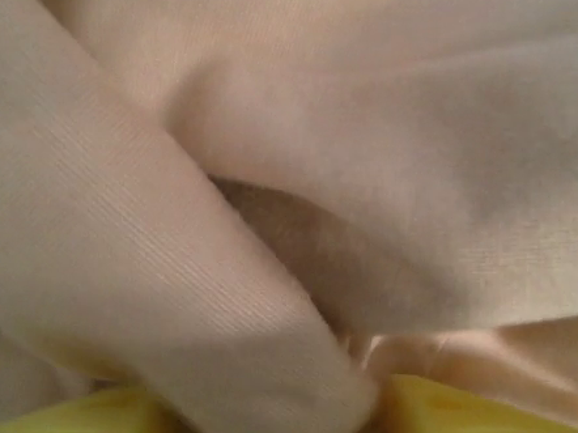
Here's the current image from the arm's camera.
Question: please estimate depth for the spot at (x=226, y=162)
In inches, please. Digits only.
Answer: 3.0

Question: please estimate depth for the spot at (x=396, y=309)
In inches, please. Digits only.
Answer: 2.9

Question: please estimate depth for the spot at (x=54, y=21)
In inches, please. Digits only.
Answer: 2.6

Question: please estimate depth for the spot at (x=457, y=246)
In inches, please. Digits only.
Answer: 2.6

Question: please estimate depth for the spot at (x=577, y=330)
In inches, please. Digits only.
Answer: 3.5

